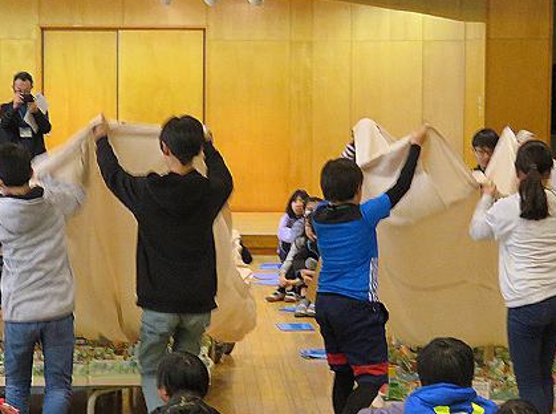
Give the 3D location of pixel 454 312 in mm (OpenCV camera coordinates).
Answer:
(952, 570, 6830)

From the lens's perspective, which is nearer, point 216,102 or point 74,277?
point 74,277

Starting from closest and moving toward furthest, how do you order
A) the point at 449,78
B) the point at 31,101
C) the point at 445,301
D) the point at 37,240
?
the point at 37,240
the point at 445,301
the point at 31,101
the point at 449,78

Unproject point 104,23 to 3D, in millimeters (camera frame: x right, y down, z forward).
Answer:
(-2014, -2130, 14479)

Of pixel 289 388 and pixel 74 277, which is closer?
pixel 74 277

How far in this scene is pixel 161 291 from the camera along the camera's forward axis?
545 cm

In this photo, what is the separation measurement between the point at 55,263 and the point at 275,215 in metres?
9.08

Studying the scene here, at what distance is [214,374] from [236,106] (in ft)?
24.6

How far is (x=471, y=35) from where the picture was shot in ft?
41.4

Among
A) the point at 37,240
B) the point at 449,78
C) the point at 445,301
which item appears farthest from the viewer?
the point at 449,78

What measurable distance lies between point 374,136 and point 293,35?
8.23 metres

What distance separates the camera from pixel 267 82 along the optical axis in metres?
14.7

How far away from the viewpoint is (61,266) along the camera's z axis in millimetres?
5476

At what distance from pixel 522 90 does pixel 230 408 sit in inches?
254

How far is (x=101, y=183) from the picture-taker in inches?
241

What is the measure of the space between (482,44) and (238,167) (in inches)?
142

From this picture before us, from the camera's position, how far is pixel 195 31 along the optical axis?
14676mm

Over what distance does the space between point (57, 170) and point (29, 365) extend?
36.6 inches

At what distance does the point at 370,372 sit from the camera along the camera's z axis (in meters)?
5.44

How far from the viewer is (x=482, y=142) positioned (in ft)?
22.2

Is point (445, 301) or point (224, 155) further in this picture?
point (224, 155)

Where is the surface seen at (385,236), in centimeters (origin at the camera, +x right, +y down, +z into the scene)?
(57, 16, 666)

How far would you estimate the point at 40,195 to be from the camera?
5429 mm
